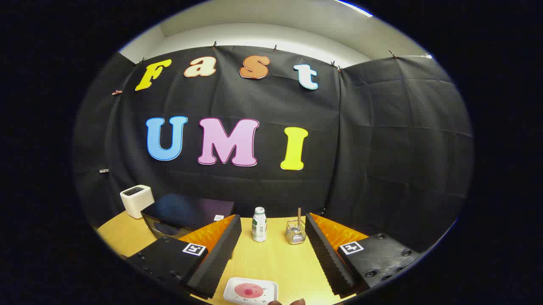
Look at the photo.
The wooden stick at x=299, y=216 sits 54.3 cm from the camera.
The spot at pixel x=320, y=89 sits 84.6 cm from the camera.
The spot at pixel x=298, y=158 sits 86.8 cm from the camera.
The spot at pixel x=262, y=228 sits 47.3 cm from the camera.
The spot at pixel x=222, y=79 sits 72.7 cm from the camera.
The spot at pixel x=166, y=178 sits 71.6 cm from the camera.
